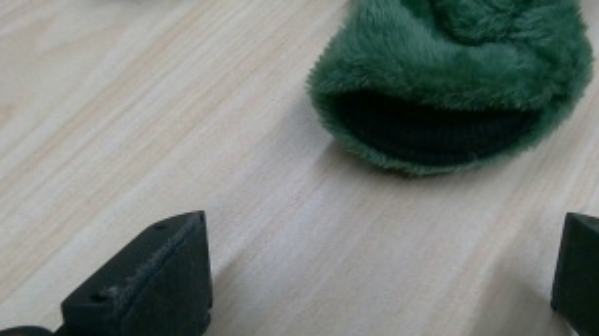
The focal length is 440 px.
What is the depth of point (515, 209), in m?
0.11
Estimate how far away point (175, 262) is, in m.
0.07
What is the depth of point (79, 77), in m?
0.13
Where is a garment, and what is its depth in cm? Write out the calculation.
Location: (462, 47)
Edge pixels: (312, 70), (591, 70)
Apparent size = 591 - 312 = 279 px
Real size ≈ 6.7 cm
Distance = focal length × real size / apparent size = 440 × 6.7 / 279 = 10.6 cm
